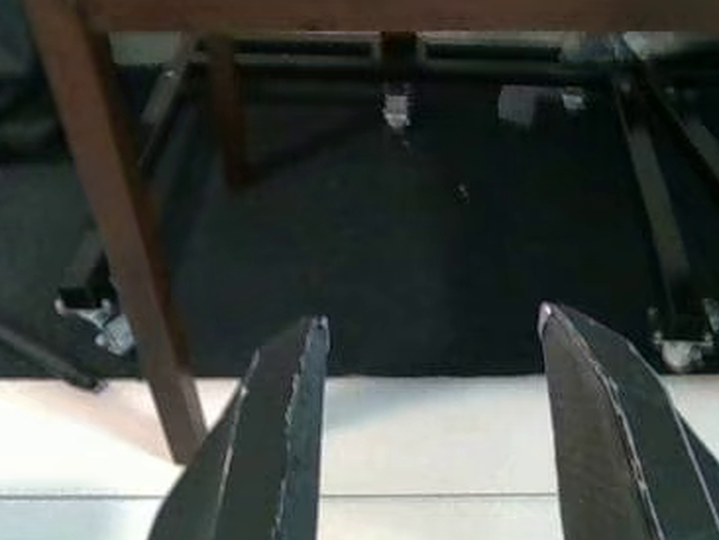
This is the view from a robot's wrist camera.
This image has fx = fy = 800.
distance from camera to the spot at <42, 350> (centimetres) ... 107.4
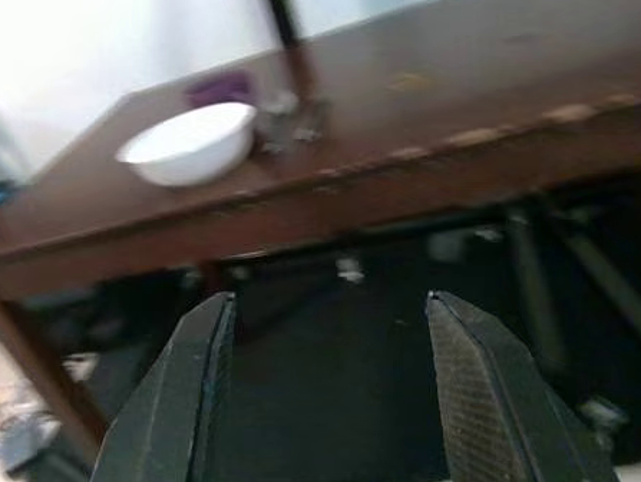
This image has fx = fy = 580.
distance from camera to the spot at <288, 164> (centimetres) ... 62.5
